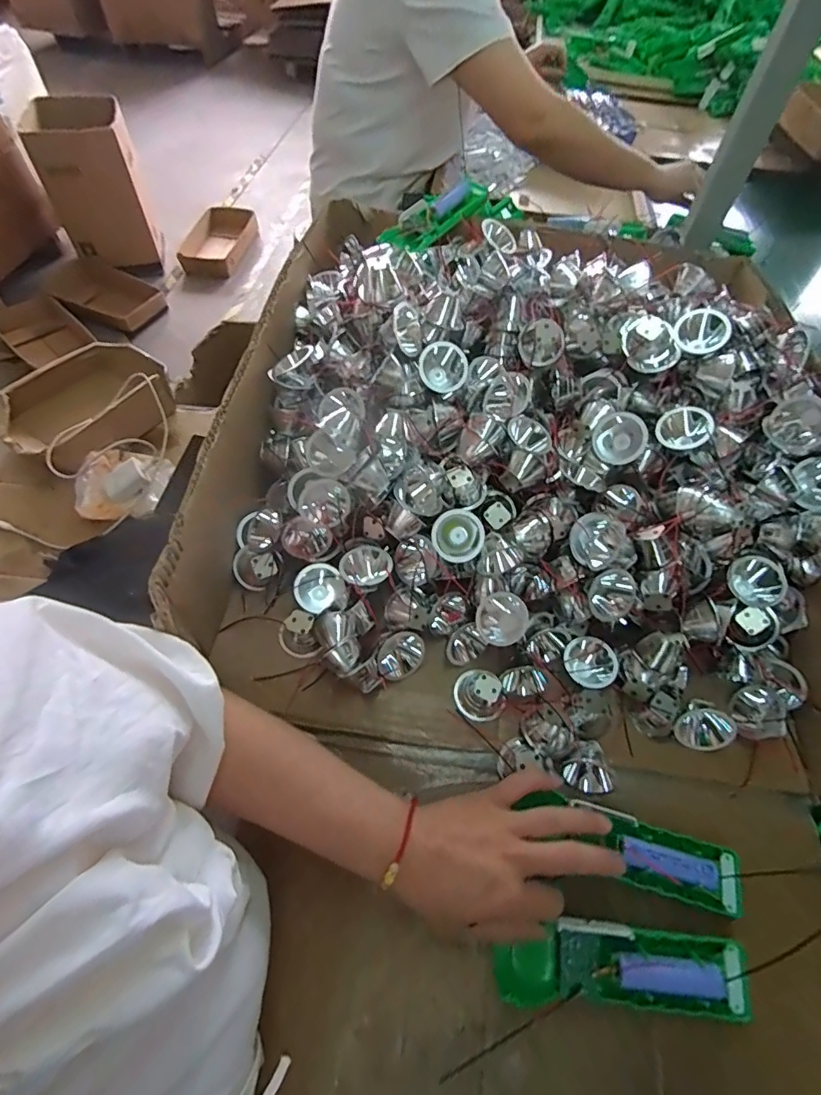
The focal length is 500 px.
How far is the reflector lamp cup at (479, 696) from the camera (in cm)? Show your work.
Opposite edges: (479, 669), (479, 723)
True size ≈ 4.6 cm
Apparent size = 723 − 669 = 54 px
Depth = focal length × true size ÷ apparent size = 500 × 4.6 ÷ 54 = 42.6 cm
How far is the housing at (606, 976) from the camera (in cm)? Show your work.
Opposite edges: (492, 960), (745, 977)
True size ≈ 16.7 cm
Apparent size = √((745 − 492)² + (977 − 960)²) = 254 px
Depth = focal length × true size ÷ apparent size = 500 × 16.7 ÷ 254 = 32.9 cm
